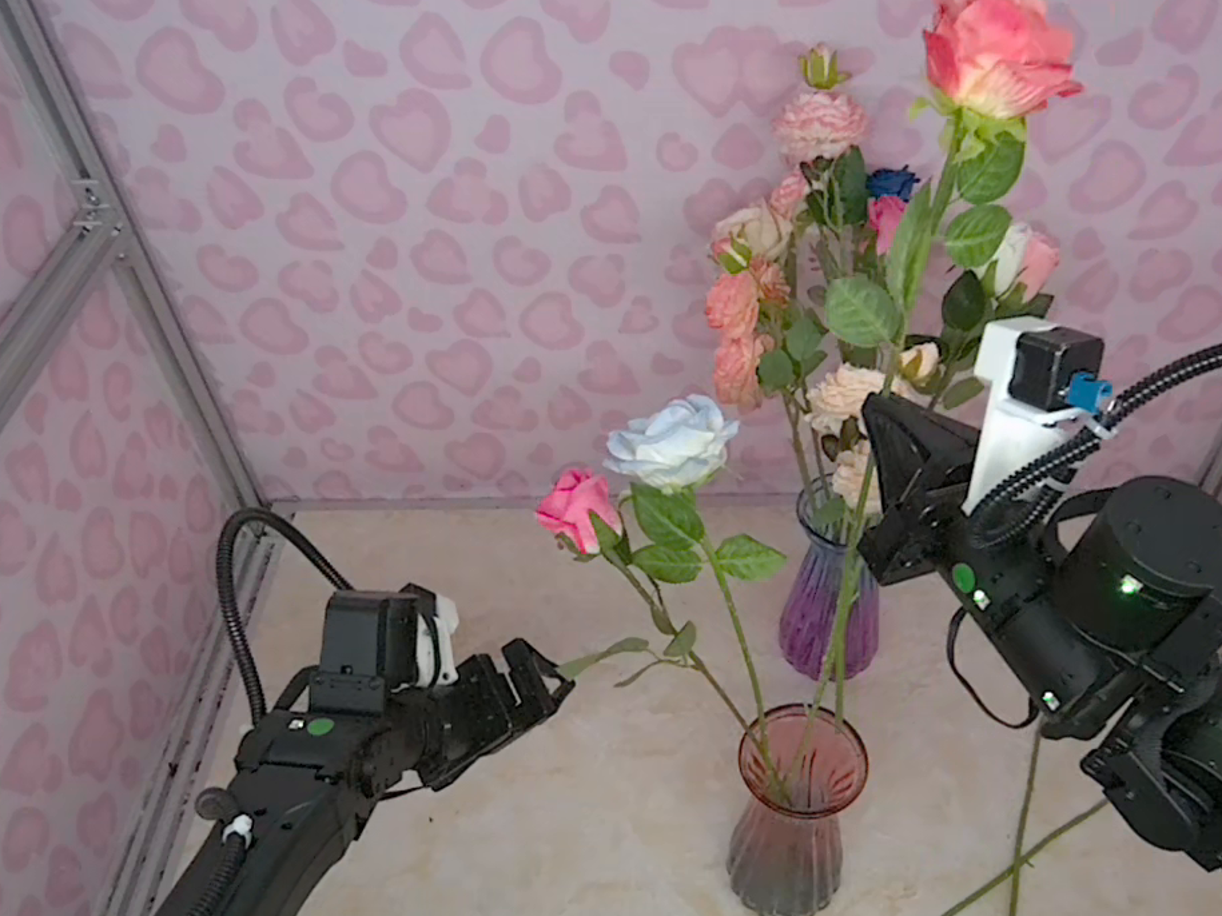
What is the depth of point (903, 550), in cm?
50.0
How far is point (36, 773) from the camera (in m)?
0.882
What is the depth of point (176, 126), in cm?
91.5
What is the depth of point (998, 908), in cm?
90.6
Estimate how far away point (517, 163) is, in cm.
95.1
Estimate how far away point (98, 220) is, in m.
0.923
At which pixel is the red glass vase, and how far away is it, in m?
(800, 767), 0.815 m
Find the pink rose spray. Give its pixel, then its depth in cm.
(756, 339), 83.9 cm
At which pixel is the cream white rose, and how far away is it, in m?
(767, 237), 0.855 m
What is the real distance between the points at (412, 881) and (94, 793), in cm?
32.7
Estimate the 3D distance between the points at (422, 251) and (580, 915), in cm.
67.1
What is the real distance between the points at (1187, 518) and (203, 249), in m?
0.963
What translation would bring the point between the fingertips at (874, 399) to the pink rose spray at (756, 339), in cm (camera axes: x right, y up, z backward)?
-4.5, 10.2, -27.4
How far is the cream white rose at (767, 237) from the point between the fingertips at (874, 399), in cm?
35.1
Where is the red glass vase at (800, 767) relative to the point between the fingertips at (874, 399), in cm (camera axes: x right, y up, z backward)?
-1.1, -25.3, -25.0
